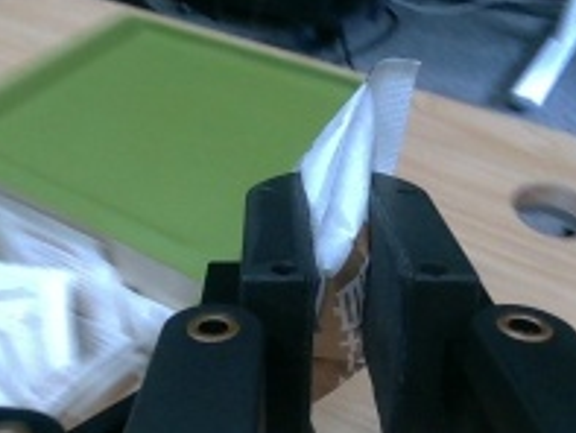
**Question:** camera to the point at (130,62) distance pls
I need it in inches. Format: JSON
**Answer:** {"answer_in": 10.8}

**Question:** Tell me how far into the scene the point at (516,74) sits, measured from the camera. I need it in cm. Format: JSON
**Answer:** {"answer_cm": 167.0}

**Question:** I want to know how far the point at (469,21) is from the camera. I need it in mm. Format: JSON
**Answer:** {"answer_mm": 1893}

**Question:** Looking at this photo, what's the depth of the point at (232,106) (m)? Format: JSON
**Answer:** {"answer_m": 0.248}

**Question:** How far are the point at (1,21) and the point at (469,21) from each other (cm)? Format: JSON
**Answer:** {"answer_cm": 159.2}

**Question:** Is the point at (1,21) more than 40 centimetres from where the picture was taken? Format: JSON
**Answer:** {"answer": true}

